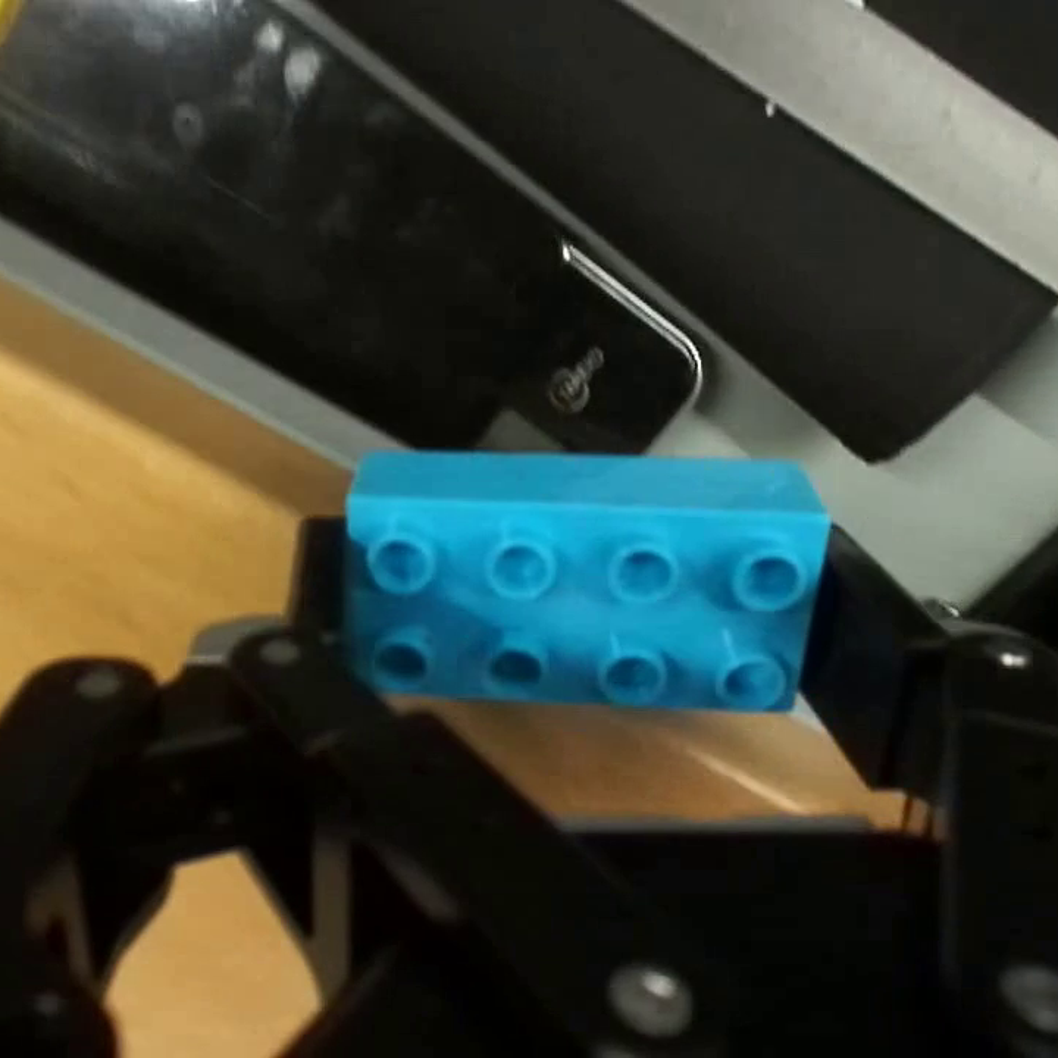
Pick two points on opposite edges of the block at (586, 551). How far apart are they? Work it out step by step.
Physical size ≈ 3.6 cm
Opposite edges: (581, 704), (590, 455)
Size in the image = sqrt((590 - 581)^2 + (704 - 455)^2) = 249 px
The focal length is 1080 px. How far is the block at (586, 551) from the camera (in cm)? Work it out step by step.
Distance = focal length * physical size / size in the image = 1080 * 3.6 / 249 = 15.6 cm
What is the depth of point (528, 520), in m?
0.149
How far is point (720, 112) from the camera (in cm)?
30.1
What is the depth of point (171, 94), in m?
0.306
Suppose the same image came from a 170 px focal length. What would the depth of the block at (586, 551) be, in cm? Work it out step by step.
Distance = focal length * physical size / size in the image = 170 * 3.6 / 249 = 2.5 cm
